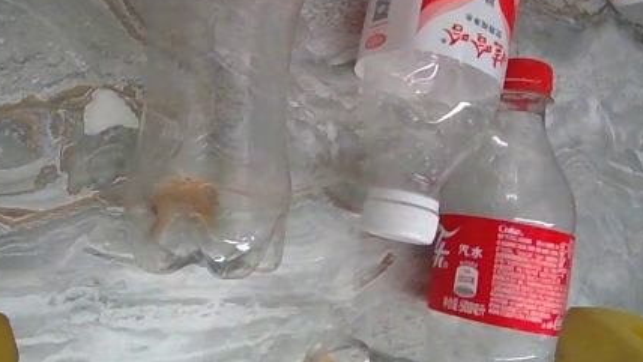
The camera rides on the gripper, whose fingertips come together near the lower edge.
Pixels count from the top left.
I need the approach-axis distance from the fingertips to the red-capped bottle at [499, 284]. No need to be exact. Use a full sentence. Answer: Along the gripper's pointing direction, the red-capped bottle at [499, 284] lies ahead of the fingertips by 130 millimeters.
Which way must you shift to be aligned with the red-capped bottle at [499, 284]: left or right? Use a full sentence. Answer: Compared with the jaws, the red-capped bottle at [499, 284] is off to the right.
